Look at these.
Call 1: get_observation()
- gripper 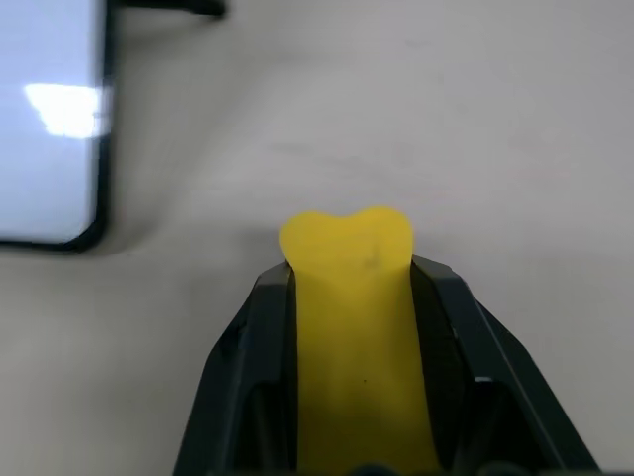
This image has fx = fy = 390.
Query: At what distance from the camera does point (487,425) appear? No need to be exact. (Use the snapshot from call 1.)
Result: ~6 cm
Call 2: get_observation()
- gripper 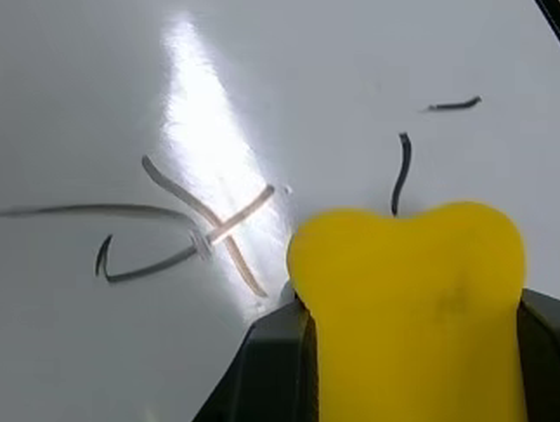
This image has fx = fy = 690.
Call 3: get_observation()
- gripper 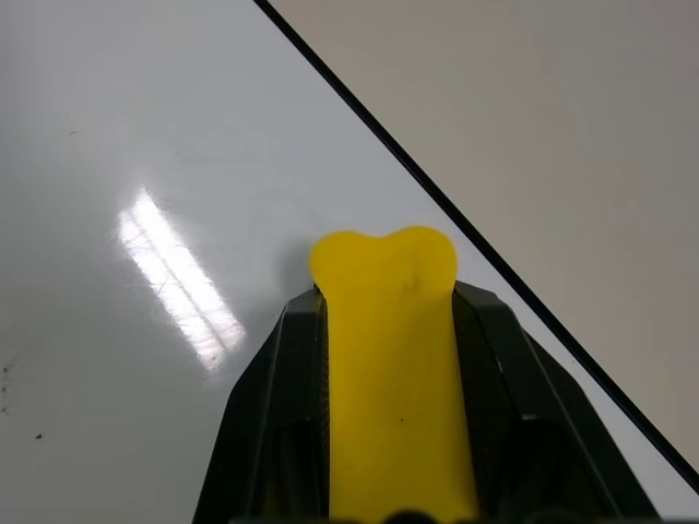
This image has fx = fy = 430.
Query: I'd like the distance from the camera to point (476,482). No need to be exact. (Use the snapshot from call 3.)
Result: ~7 cm
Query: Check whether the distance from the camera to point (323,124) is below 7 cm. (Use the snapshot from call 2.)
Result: No
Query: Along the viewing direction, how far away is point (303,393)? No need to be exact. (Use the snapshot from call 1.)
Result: ~8 cm
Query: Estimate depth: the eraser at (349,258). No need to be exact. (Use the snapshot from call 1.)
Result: ~9 cm
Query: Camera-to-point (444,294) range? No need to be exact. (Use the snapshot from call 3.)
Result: ~9 cm
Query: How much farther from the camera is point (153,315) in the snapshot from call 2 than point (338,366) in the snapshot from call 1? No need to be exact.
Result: 3 cm
